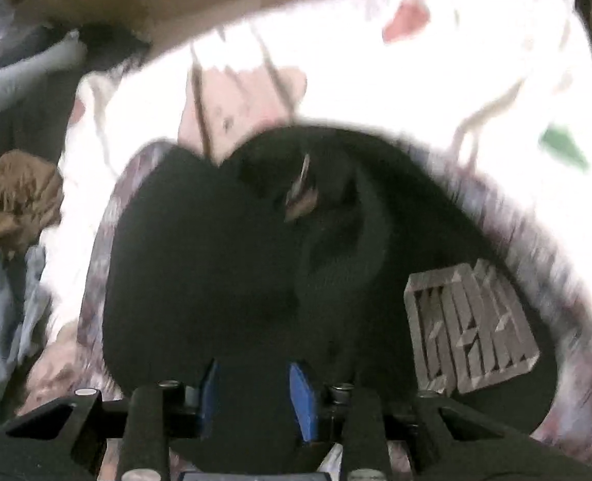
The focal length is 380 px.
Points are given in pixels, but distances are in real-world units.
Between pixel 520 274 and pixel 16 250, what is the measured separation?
67.1 cm

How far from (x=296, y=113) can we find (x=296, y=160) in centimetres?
10.5

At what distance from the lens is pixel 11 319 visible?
469 millimetres

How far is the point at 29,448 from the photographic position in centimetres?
5.0

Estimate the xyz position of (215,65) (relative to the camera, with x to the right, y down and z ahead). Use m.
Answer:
(-0.108, -0.250, 0.496)

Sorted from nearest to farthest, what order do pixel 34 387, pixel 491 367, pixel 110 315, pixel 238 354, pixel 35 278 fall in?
pixel 491 367
pixel 238 354
pixel 110 315
pixel 34 387
pixel 35 278

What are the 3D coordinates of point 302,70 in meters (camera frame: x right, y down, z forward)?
(0.011, -0.201, 0.425)

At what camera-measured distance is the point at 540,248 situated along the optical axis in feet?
0.71

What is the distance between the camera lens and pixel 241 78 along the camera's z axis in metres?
0.46

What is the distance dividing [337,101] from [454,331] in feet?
0.88

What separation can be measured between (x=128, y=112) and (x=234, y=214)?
1.173ft

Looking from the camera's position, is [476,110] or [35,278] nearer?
[476,110]

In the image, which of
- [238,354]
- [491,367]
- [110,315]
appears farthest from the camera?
[110,315]

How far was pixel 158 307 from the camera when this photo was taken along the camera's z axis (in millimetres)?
346

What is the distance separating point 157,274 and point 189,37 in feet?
1.57

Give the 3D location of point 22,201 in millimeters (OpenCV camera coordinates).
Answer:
(-479, -81, 556)

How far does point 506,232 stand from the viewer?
233mm

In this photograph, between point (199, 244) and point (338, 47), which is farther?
point (338, 47)

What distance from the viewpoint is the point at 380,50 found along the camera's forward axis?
387 millimetres

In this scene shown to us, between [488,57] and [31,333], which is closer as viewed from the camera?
[488,57]

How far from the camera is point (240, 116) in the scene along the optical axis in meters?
0.44

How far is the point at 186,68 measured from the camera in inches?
20.55

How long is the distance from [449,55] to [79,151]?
56.2 centimetres
